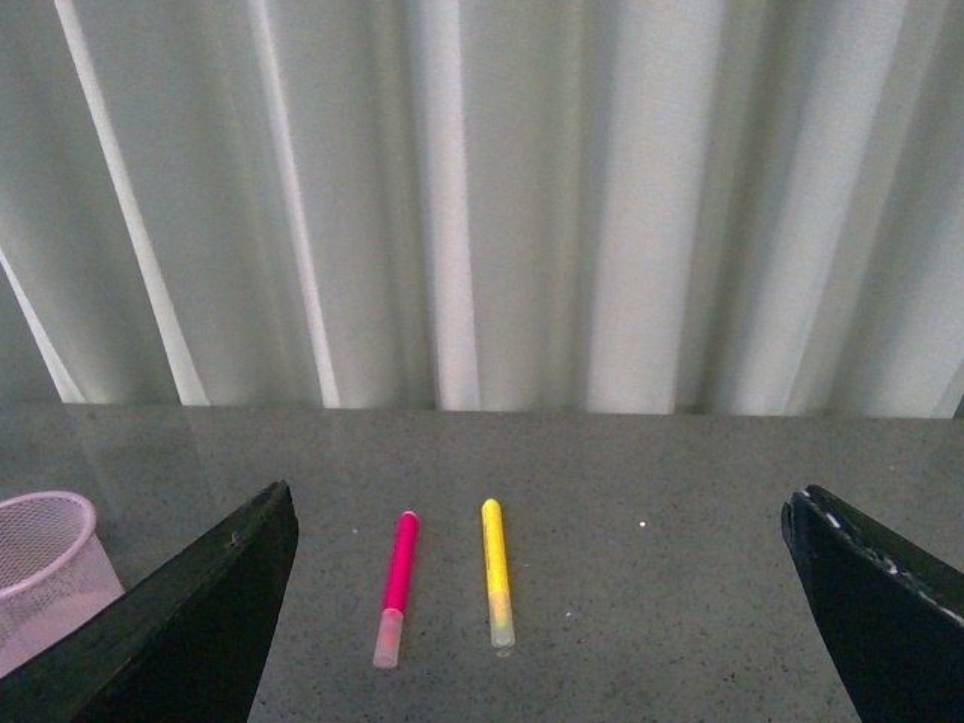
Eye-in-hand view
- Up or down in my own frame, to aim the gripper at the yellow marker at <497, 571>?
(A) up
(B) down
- B
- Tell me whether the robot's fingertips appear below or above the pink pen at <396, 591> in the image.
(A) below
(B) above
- B
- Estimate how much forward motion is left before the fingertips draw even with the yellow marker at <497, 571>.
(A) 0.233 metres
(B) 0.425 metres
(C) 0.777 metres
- A
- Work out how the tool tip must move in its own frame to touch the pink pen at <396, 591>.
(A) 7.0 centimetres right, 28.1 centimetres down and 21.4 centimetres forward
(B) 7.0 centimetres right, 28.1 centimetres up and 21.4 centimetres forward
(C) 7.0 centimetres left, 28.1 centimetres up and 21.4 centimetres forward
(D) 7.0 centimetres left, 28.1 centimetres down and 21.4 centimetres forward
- D
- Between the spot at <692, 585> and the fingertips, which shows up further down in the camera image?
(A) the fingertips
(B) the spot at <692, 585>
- B
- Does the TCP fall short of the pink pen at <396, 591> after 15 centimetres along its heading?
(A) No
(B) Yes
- B
